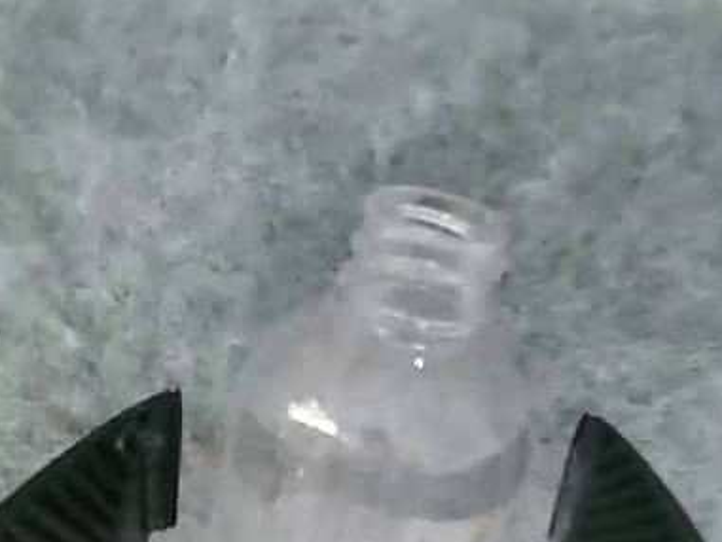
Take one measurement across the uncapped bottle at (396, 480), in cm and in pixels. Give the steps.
Physical span ≈ 5.0 cm
Endpoints: (225, 449), (509, 501)
Span in pixels = √((509 − 225)² + (501 − 449)²) = 289 px
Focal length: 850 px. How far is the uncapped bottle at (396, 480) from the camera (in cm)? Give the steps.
Distance from the camera = focal length × physical span ÷ span in pixels = 850 × 5.0 ÷ 289 = 14.7 cm
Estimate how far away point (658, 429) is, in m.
0.142
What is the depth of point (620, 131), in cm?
12.0
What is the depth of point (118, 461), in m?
0.114
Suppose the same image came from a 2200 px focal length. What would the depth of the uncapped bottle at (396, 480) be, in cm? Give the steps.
Distance from the camera = focal length × physical span ÷ span in pixels = 2200 × 5.0 ÷ 289 = 38.1 cm
